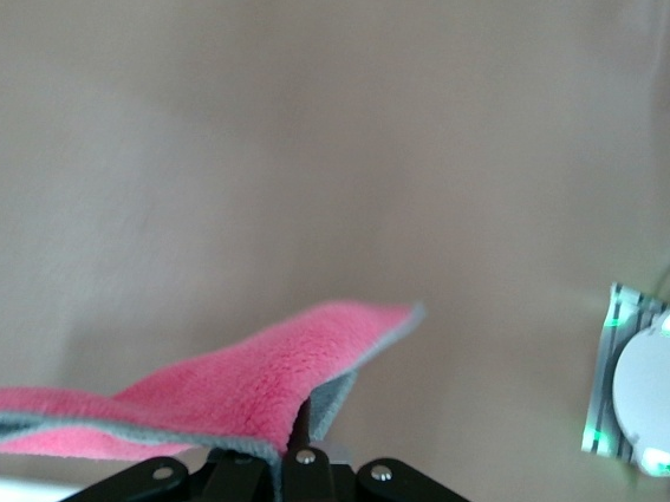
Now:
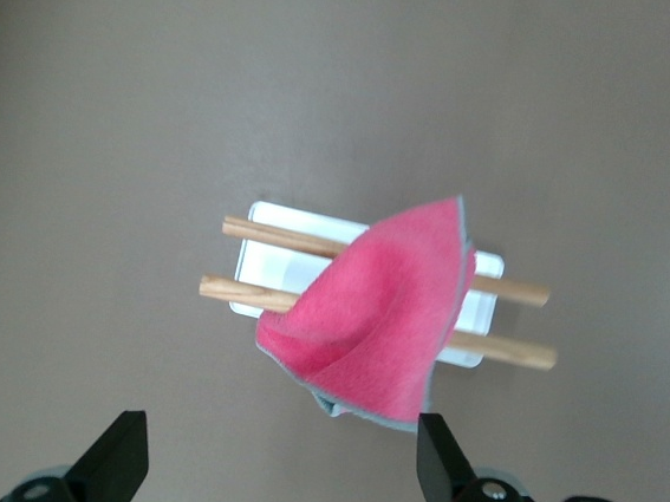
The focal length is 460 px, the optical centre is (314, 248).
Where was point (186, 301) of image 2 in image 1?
out of view
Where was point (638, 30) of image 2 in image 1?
[407, 275]
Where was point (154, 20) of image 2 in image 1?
out of view
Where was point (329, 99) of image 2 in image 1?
[89, 343]
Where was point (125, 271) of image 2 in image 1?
out of view
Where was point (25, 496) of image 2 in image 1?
on the gripper
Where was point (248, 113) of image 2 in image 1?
out of view
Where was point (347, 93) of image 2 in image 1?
[113, 336]
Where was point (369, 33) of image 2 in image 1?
[143, 268]
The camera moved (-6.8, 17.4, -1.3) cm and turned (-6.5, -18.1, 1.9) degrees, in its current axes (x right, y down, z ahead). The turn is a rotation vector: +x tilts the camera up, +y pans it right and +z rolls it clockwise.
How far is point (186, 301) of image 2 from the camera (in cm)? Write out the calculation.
Match in image 1: out of view, so can't triangulate
Estimated depth: about 42.6 cm
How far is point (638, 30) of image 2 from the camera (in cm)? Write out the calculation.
Match in image 1: (407, 275)
Lens distortion: small
With the camera's turn undone = (407, 275) rotated by (6.5, 18.1, -1.9) degrees = (575, 216)
Shift in y = 216 - 30 = 186 px
Pixels from centre = 216 - 248 = -32 px
Depth = (focal length * move down - pixels from centre * move ahead) / shift = (460 * 17.4 - (-32) * (-1.3)) / 186 = (8004 - 41.6) / 186 = 7962.4 / 186 = 42.8 cm
